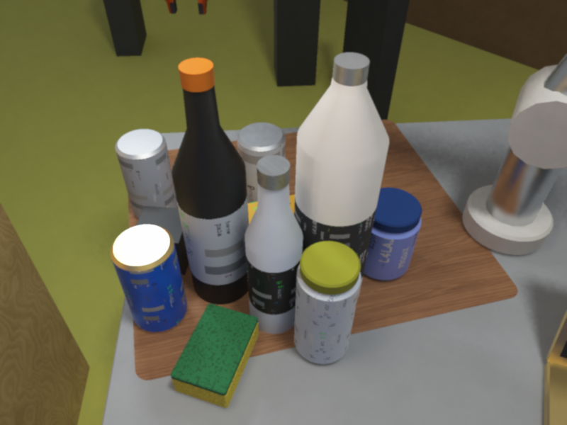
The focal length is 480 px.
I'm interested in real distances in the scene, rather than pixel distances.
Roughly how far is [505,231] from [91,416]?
1.182 m

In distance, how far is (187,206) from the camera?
49.4cm

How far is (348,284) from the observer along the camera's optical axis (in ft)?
1.477

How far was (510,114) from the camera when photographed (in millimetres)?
2413

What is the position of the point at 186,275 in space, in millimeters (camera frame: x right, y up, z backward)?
(-127, -82, -636)

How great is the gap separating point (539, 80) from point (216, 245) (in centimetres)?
42.3

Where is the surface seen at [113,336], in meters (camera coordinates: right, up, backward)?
(-0.524, -0.382, -1.493)

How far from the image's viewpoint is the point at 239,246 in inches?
21.50

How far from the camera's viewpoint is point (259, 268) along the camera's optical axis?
19.48 inches

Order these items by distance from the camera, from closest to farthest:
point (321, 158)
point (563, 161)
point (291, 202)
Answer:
point (321, 158), point (563, 161), point (291, 202)

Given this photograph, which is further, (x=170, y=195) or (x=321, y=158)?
(x=170, y=195)

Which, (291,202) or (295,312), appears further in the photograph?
(291,202)

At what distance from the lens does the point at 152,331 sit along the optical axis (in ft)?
1.863

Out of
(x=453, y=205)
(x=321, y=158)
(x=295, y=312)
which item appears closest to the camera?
(x=321, y=158)

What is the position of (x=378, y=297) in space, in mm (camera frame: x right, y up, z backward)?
(121, -107, -613)

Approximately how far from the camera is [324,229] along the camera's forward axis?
49.3 centimetres

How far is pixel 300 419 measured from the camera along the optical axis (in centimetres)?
50.2

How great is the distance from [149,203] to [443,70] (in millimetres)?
2459

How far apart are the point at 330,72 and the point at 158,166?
2.225 metres

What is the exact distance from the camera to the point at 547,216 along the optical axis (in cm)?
67.2

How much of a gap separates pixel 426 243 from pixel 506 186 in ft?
0.421

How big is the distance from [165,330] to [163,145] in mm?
239
